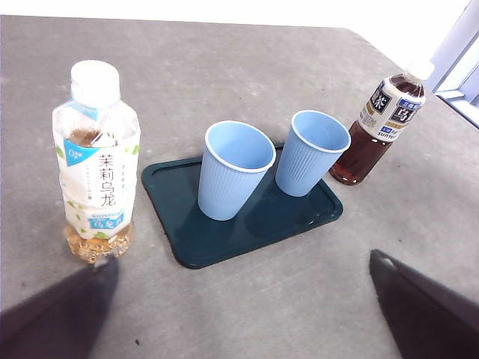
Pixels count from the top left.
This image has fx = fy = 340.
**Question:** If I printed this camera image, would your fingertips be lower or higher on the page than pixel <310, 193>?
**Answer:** lower

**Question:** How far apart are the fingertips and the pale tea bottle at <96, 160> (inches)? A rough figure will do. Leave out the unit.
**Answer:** 7

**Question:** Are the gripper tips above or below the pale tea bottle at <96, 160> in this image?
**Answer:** below

